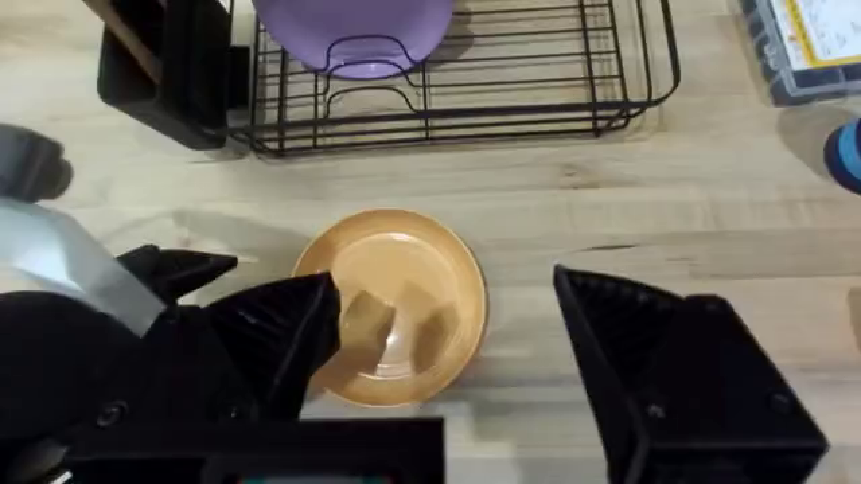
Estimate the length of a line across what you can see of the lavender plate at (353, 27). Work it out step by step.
Real size ~ 15.5 cm
Opposite edges: (275, 40), (440, 40)
Apparent size = 440 - 275 = 165 px
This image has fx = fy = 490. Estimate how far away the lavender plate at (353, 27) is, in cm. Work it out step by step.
Depth = focal length * real size / apparent size = 490 * 15.5 / 165 = 46.0 cm
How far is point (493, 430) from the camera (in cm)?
42.8
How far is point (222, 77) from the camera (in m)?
0.459
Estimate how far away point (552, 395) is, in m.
0.432
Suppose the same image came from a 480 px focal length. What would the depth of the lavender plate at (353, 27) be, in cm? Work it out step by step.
Depth = focal length * real size / apparent size = 480 * 15.5 / 165 = 45.1 cm
